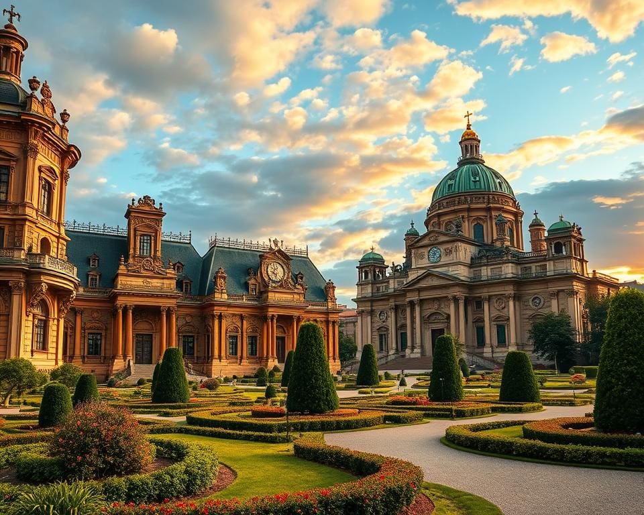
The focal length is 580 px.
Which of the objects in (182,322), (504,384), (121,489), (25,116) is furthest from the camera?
(182,322)

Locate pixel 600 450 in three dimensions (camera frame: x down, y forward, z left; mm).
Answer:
(4522, 13555, -6512)

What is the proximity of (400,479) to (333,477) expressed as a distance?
9.04ft

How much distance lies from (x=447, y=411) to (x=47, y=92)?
34651mm

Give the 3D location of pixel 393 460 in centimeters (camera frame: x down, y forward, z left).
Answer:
(421, 1202, -148)

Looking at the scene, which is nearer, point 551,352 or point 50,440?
point 50,440

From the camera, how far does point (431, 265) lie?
78.1m

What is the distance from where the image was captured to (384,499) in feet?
31.1

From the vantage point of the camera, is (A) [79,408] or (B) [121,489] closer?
(B) [121,489]

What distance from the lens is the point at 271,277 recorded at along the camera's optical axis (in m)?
65.1

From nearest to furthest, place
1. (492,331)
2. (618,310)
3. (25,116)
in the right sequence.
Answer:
(618,310)
(25,116)
(492,331)

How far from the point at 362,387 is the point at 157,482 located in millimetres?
31635

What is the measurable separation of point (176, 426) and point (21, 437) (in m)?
5.40

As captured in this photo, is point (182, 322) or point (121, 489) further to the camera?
point (182, 322)

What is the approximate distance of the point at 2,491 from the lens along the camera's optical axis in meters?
9.77

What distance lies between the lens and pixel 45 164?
4000cm

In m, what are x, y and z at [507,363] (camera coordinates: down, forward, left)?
(5.12, 27.95, -8.94)

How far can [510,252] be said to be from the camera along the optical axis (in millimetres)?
73938

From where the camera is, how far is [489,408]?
25000mm

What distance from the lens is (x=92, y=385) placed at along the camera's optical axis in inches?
922

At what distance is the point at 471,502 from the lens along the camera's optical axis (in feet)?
35.1

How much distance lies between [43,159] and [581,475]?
126ft

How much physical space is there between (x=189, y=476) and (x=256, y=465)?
3.04 m
